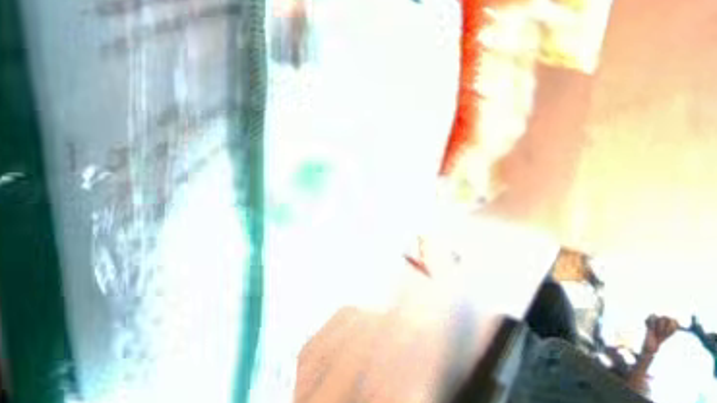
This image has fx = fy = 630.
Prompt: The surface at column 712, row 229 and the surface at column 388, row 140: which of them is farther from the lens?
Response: the surface at column 712, row 229

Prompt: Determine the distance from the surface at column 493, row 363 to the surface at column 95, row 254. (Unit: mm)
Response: 547 mm

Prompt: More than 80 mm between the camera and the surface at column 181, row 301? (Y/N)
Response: Y

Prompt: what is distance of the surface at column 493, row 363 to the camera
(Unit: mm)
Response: 616 mm

